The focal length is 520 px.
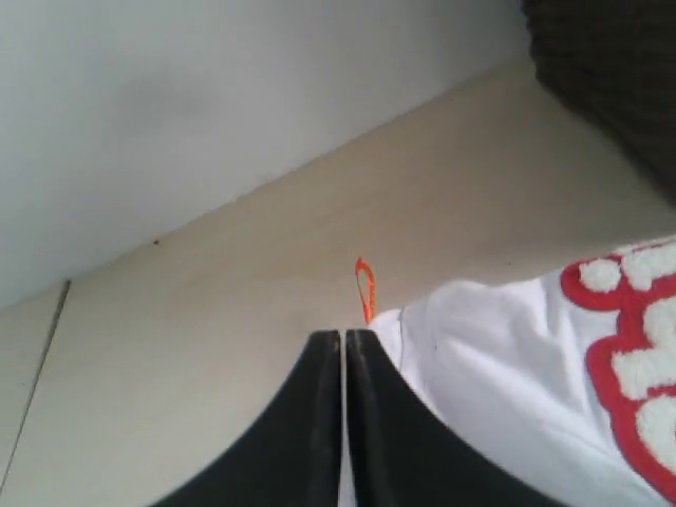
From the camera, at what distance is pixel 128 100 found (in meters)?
0.470

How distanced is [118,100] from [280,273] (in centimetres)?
21.2

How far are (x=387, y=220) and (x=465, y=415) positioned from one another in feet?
0.603

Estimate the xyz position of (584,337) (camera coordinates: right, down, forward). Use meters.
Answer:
(0.127, 0.055, 0.269)

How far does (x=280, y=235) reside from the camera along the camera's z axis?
1.605 ft

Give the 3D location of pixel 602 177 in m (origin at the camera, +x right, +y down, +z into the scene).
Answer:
(0.188, -0.037, 0.370)

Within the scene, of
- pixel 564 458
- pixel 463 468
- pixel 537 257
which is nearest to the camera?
pixel 463 468

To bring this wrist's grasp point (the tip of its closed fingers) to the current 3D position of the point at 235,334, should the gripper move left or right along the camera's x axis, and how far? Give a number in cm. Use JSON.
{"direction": "left", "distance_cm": 8.4}

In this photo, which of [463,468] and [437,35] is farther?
[437,35]

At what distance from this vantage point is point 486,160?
0.435 m

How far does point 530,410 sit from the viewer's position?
274 millimetres

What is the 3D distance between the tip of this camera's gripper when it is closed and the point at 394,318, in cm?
21.8

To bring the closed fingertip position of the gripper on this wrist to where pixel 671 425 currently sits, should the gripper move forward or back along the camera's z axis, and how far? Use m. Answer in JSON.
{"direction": "forward", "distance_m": 0.103}

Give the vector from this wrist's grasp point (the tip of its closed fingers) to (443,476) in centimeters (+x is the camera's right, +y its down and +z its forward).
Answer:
(1.1, -0.2, -5.6)

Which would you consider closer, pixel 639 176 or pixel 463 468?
pixel 463 468

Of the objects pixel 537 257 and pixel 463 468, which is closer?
pixel 463 468

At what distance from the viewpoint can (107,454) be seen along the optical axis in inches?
15.56

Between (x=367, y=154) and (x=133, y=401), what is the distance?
303 mm

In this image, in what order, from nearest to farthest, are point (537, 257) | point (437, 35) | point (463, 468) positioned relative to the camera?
point (463, 468), point (537, 257), point (437, 35)

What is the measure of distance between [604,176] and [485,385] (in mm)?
181

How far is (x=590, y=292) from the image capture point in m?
0.276

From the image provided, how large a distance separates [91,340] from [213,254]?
0.463ft

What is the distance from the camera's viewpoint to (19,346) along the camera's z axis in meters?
0.550

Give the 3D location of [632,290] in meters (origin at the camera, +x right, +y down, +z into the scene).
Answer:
(0.151, 0.031, 0.268)

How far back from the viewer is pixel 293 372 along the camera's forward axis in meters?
0.095

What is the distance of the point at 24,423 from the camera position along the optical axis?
18.21 inches

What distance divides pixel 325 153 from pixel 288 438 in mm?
485
